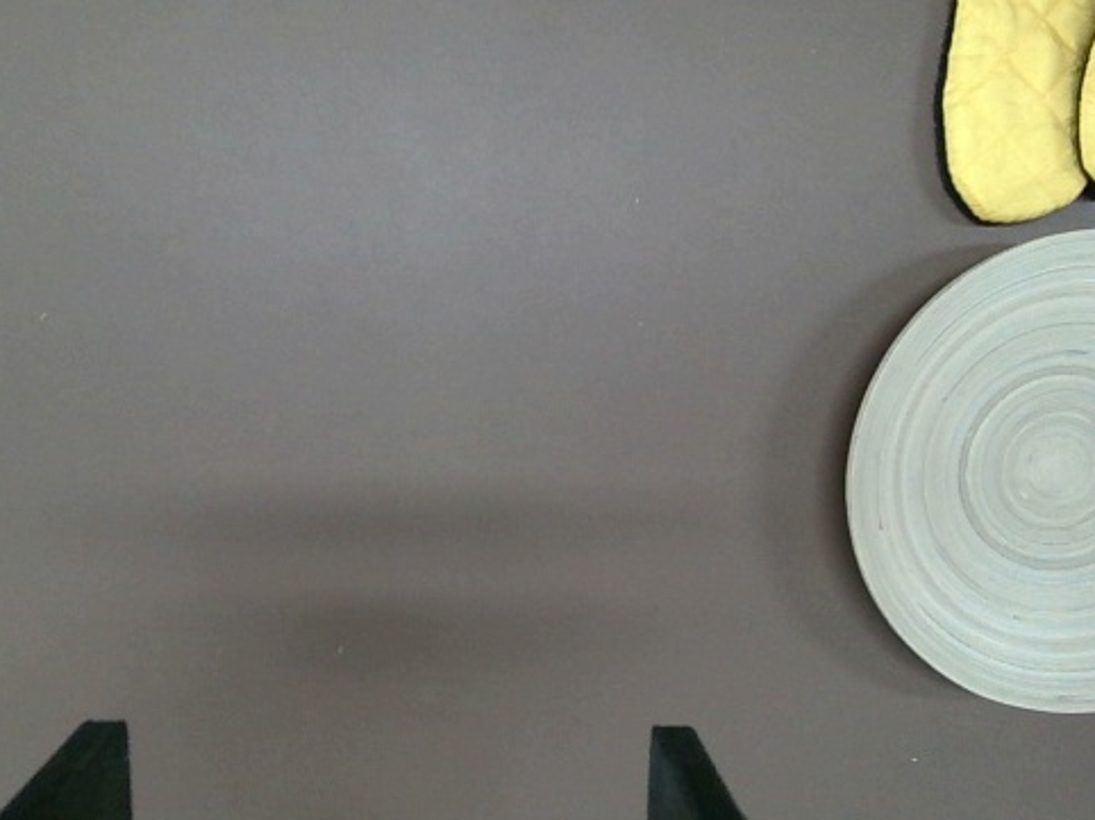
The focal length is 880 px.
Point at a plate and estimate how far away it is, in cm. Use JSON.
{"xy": [1005, 462], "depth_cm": 54.5}
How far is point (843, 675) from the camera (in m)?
0.575
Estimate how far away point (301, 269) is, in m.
0.541
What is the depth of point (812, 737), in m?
0.579
